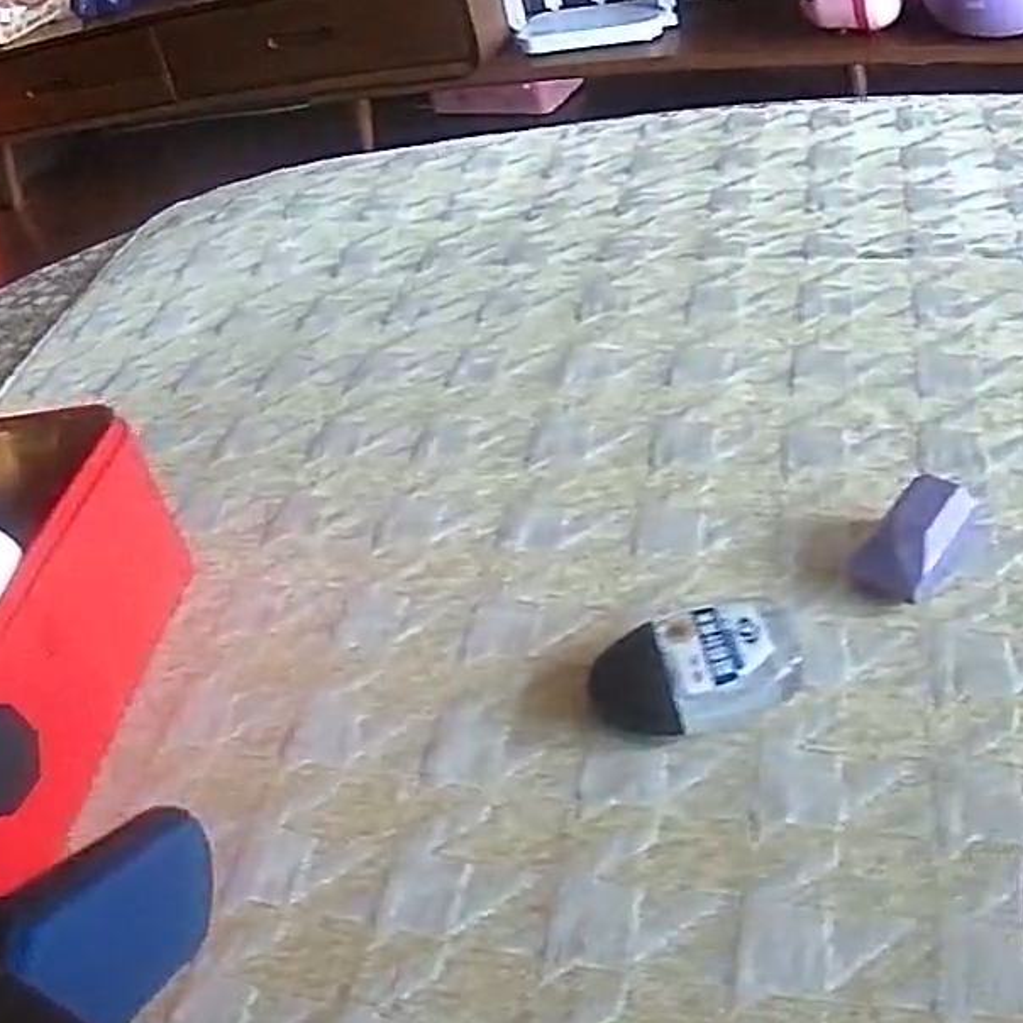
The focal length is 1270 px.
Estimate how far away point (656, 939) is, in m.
0.271
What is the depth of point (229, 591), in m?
0.400
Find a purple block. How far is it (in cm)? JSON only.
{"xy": [900, 561], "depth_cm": 33.7}
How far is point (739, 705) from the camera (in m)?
0.309
